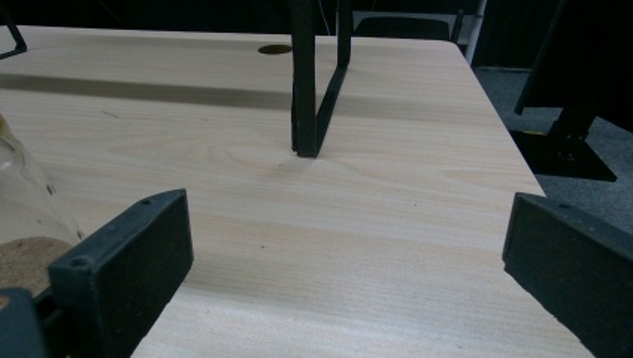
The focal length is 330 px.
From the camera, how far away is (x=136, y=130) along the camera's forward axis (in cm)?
26.7

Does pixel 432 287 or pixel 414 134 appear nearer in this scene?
pixel 432 287

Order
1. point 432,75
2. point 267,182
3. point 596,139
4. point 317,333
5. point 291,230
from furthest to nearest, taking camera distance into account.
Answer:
point 596,139 → point 432,75 → point 267,182 → point 291,230 → point 317,333

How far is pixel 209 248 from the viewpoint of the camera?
0.547 feet

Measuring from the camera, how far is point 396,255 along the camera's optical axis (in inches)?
6.36

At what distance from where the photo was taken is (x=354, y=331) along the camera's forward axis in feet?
0.430

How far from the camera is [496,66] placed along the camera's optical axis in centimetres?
209.1

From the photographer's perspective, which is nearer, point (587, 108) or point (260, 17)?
point (587, 108)

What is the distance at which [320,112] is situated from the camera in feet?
0.933

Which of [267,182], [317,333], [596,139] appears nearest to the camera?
[317,333]

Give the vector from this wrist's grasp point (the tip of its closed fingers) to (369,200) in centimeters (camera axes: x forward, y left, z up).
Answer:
(8.2, -2.3, -0.7)

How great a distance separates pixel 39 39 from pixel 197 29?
1.279 meters

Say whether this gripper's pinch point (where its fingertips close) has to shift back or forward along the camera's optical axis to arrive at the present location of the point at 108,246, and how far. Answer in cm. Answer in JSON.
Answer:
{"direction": "back", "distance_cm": 5.2}

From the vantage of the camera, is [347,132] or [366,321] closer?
[366,321]

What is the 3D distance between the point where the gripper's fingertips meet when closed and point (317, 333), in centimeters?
5.9

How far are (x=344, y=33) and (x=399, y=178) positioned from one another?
21.9 cm

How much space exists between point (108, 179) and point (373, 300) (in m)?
0.186

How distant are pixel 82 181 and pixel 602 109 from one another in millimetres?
1591

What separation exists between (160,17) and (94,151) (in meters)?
1.686

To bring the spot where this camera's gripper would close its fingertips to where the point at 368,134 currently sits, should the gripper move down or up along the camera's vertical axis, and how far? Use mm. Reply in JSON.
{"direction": "up", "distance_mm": 41}

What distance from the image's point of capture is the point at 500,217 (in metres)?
0.182

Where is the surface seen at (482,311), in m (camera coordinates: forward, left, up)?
(0.138, -0.071, -0.057)

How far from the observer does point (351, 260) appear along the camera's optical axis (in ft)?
0.523

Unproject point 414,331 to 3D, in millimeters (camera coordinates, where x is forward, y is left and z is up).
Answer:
(131, -40, -62)

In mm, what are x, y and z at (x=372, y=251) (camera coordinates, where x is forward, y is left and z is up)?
(164, -29, -37)

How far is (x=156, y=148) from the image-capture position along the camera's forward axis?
24.4cm

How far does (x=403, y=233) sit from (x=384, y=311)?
0.048 meters
